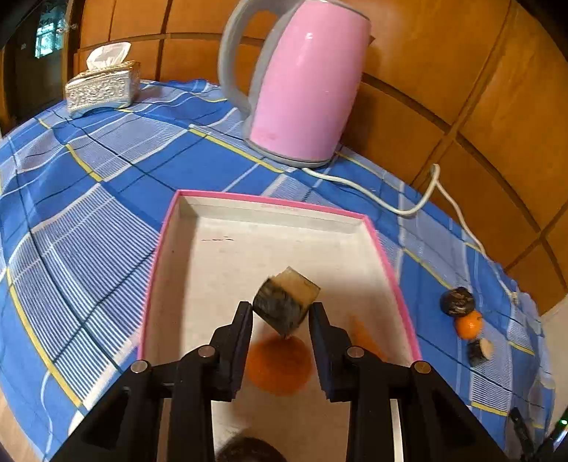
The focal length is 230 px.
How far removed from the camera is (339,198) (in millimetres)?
286

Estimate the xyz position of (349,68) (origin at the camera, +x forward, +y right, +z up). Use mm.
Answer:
(218, 80, 200)

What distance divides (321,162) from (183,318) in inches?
10.50

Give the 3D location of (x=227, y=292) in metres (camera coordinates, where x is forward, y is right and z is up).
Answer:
(0.160, -0.042, -0.046)

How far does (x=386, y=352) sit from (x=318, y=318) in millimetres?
114

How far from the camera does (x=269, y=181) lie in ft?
0.868

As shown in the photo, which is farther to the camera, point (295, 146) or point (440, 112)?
point (440, 112)

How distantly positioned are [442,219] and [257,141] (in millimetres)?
374

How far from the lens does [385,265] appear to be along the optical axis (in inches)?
7.54

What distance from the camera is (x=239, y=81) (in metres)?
0.441

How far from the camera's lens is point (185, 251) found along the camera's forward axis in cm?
17.1

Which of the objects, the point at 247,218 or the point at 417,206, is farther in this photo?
the point at 417,206

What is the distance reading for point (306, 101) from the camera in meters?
0.240

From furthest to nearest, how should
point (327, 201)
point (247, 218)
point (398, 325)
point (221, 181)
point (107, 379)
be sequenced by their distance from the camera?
point (327, 201) → point (221, 181) → point (247, 218) → point (398, 325) → point (107, 379)

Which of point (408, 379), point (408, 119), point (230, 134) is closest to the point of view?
point (408, 379)

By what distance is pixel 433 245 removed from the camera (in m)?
0.301

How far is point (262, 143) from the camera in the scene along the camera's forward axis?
288 mm

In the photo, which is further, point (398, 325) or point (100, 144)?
point (100, 144)

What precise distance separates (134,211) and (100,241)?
0.155 ft

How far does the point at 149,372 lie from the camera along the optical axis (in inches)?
2.22

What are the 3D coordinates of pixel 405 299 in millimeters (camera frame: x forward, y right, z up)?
(211, 131, -72)

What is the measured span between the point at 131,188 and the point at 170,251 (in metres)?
0.117

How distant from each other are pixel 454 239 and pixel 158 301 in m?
0.469
